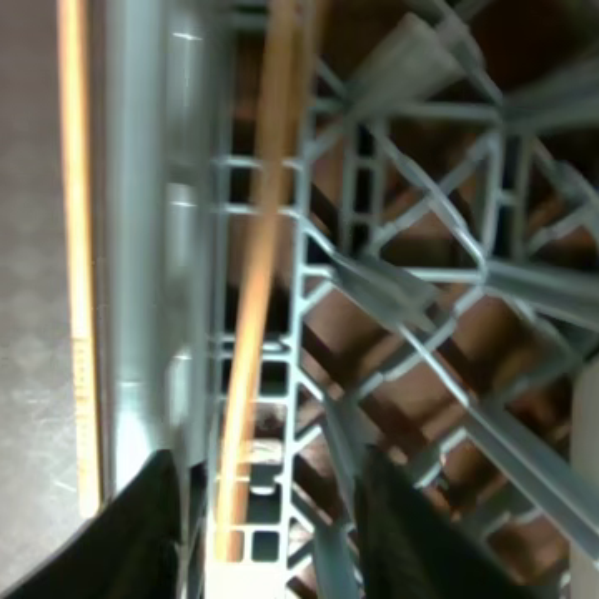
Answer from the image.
The remaining forward travel before the fingers are even with the chopstick at (255, 300) is 9.9 cm.
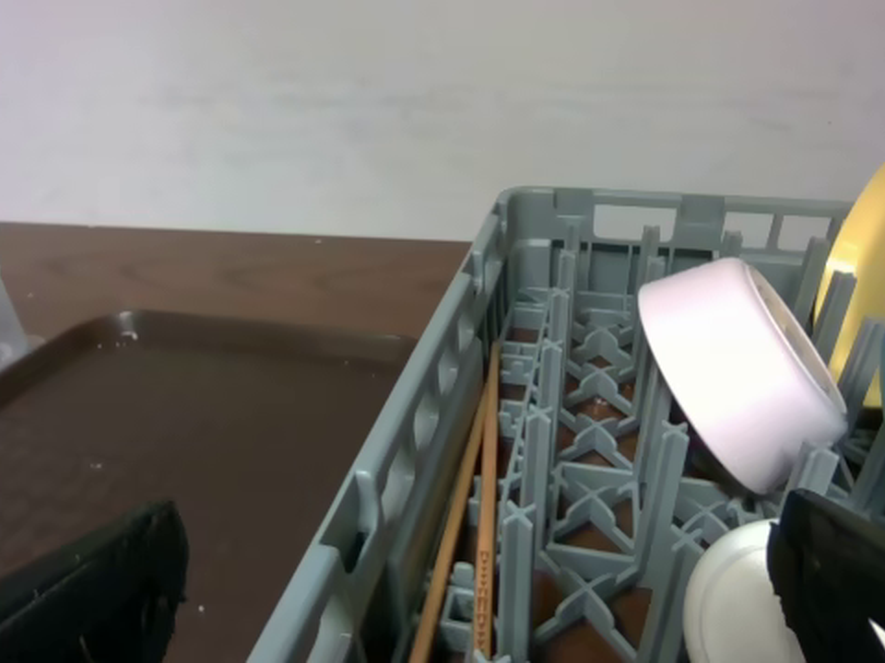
The remaining forward travel before the fingers are even with the chopsticks at (487, 487) is 17.2 cm.
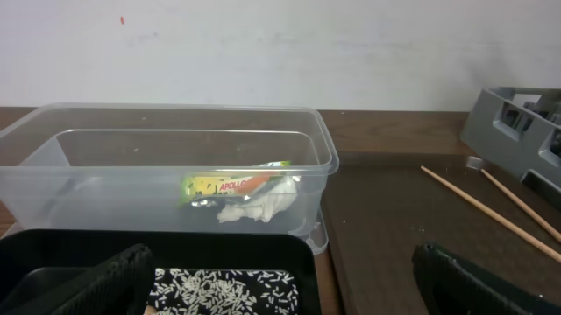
The remaining forward travel before the fingers are even with the wrapper at (237, 185) is 14.8 cm.
